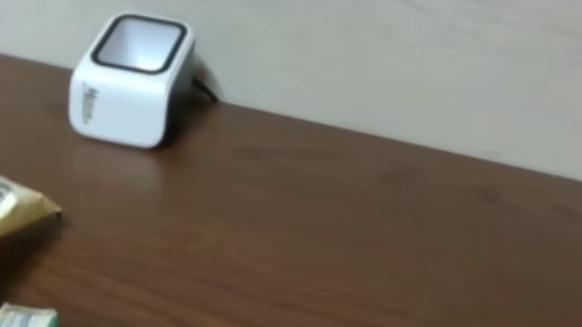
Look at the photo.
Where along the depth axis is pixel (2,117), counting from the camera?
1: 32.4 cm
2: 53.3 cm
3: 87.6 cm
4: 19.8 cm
2
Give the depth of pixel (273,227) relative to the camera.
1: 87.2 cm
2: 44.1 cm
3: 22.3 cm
2
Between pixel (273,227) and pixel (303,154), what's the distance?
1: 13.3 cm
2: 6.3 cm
1
